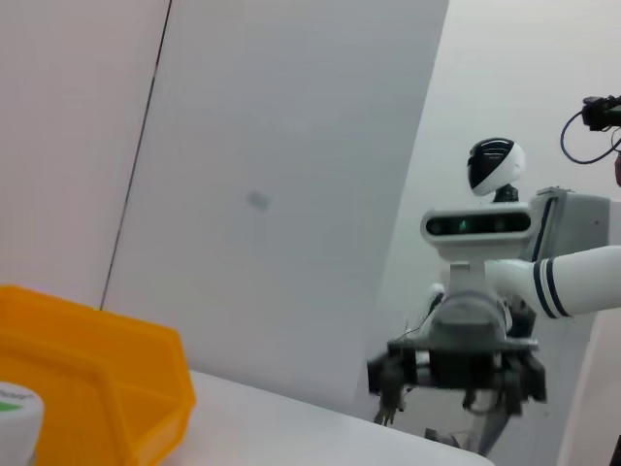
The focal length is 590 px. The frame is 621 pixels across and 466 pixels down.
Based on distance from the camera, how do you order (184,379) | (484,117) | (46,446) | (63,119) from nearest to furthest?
(46,446)
(184,379)
(63,119)
(484,117)

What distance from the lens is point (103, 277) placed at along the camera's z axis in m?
0.894

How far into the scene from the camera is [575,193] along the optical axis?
5.990ft

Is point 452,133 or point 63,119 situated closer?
point 63,119

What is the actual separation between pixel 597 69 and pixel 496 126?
44.1 cm

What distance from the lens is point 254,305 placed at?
879 mm

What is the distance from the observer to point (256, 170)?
87.9 centimetres

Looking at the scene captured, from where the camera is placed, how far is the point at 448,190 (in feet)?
7.983

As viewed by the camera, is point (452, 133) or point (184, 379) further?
point (452, 133)

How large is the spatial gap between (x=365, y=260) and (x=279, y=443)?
0.975 ft

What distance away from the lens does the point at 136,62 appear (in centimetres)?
84.3

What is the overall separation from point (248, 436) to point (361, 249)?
316 millimetres

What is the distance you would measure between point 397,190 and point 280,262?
20.0cm

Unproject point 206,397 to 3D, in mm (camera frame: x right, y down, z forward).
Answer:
(-125, 206, 755)

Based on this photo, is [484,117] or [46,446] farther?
[484,117]

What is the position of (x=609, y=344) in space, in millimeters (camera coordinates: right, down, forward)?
(1275, 454, 2492)

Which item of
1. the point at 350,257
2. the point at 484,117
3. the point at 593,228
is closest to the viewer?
the point at 350,257

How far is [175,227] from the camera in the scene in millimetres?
896

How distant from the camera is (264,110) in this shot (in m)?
0.876

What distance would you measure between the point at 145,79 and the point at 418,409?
1.935 metres

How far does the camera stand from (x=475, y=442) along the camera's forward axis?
2.051m

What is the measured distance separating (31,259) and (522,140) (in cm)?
211.3

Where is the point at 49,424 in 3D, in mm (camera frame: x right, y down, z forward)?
(-187, 140, 440)
